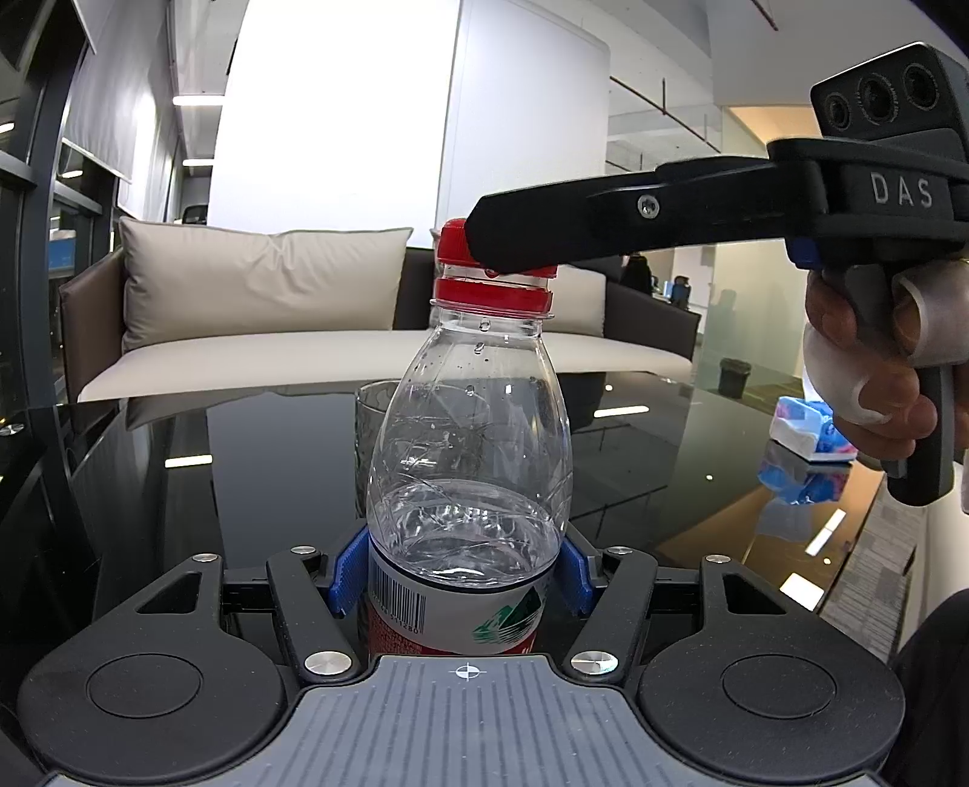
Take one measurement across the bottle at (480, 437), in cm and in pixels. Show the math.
Real size ≈ 4.8 cm
Endpoints: (377, 437), (569, 438)
Apparent size = √((569 - 377)² + (438 - 437)²) = 192 px
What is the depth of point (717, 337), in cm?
313.1
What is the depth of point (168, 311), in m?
1.02
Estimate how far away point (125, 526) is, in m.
0.24
